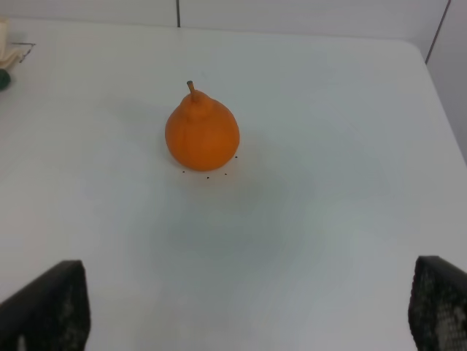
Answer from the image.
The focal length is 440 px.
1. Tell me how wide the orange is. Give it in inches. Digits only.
3.2
